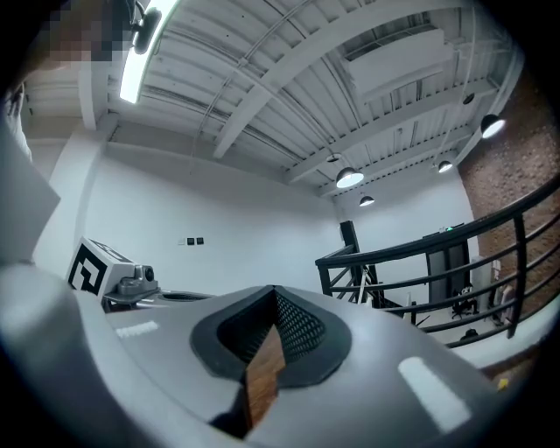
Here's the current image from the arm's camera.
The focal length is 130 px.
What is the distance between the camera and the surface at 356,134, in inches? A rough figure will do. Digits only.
82

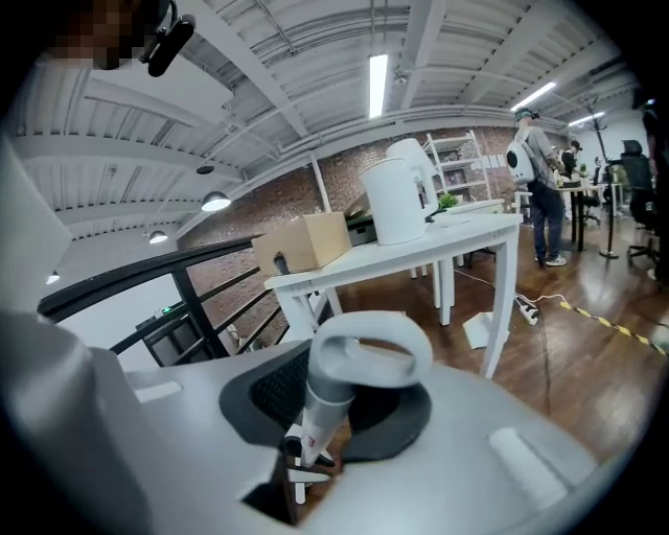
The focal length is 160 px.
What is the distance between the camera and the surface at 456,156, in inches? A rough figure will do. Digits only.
96

